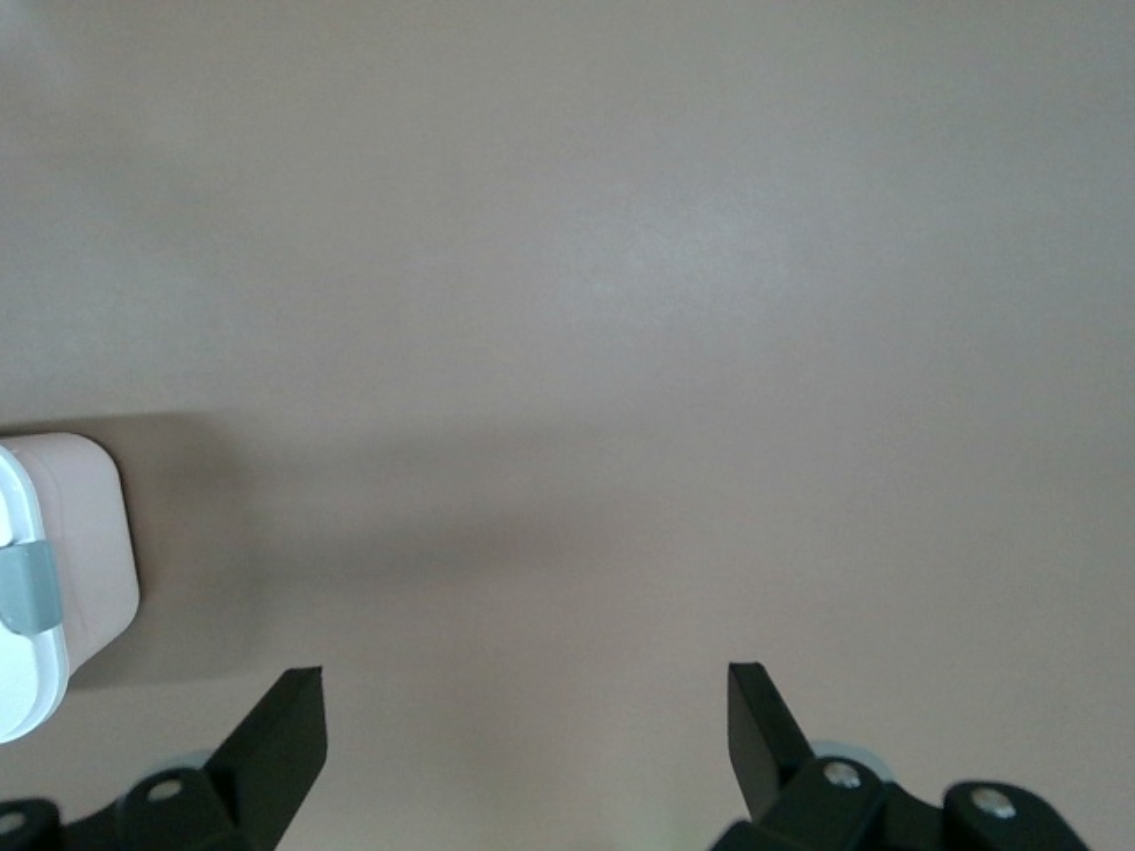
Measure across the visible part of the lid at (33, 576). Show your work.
Real span ≈ 17.5 cm
Edges: (33, 491), (33, 727)
Span in pixels = 727 - 491 = 236 px
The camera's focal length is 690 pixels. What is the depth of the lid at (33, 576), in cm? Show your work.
Depth = focal length · real span / span in pixels = 690 · 17.5 / 236 = 51.2 cm
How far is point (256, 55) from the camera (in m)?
0.574
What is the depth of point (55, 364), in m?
0.613
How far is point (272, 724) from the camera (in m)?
0.128
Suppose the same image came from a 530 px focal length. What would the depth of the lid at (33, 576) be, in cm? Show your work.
Depth = focal length · real span / span in pixels = 530 · 17.5 / 236 = 39.3 cm
